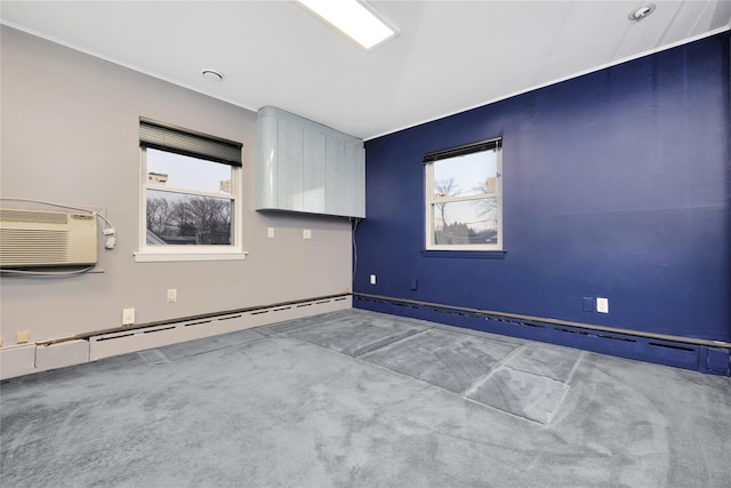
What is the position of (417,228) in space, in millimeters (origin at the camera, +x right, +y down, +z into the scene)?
(673, -207, 3936)

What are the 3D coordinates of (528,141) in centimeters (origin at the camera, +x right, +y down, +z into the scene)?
(163, -103, 305)

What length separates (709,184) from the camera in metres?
2.24

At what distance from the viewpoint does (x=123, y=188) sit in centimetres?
260

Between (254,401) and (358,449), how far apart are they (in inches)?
29.5

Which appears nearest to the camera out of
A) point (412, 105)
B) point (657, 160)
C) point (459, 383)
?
point (459, 383)

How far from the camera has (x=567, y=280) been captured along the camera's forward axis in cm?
281

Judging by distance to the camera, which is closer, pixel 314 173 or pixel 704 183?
pixel 704 183

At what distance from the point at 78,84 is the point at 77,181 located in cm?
76

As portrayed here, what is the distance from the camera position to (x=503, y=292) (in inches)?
126

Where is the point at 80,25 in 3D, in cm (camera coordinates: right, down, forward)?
(-201, -154, 214)

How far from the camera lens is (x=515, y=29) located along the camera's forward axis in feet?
7.17

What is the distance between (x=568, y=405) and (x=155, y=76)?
13.3ft

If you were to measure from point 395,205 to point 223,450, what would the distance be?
3320 mm

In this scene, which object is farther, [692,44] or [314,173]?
[314,173]

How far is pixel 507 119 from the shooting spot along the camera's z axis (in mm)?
3182

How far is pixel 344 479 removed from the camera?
3.98 ft

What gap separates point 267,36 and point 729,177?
137 inches

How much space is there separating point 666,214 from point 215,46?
3753 millimetres

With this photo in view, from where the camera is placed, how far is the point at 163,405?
175 cm

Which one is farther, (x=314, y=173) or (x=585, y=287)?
(x=314, y=173)

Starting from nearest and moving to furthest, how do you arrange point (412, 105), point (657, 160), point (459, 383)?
point (459, 383) < point (657, 160) < point (412, 105)

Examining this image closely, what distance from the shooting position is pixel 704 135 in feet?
7.43
